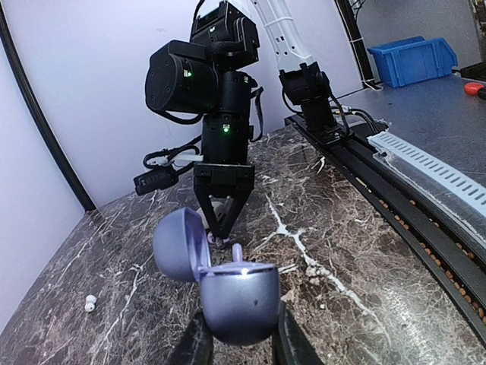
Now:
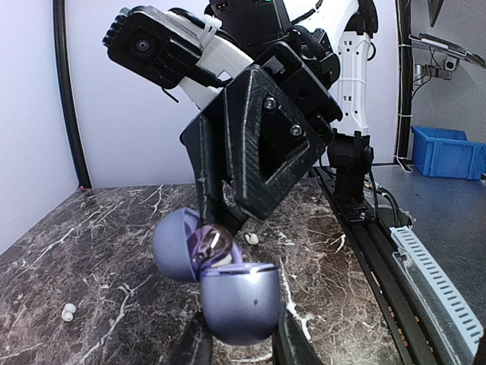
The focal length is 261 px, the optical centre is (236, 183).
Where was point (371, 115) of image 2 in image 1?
[324, 51]
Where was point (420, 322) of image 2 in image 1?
[417, 204]
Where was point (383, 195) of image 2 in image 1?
[354, 113]
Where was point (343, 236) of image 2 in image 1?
[323, 158]
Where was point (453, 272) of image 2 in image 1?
[440, 151]
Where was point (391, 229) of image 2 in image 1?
[368, 137]
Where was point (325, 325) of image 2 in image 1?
[317, 233]
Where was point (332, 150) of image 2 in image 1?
[288, 88]
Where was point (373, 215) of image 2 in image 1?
[348, 131]
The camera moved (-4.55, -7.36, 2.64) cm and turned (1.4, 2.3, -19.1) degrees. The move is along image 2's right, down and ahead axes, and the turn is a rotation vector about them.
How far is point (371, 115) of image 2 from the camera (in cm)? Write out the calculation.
Match in image 1: (324, 51)
Lens distortion: too large to triangulate
Depth ≈ 66.0 cm
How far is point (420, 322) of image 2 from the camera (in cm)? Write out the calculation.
Match in image 1: (417, 204)
Lens distortion: too large to triangulate
Depth ≈ 22.8 cm
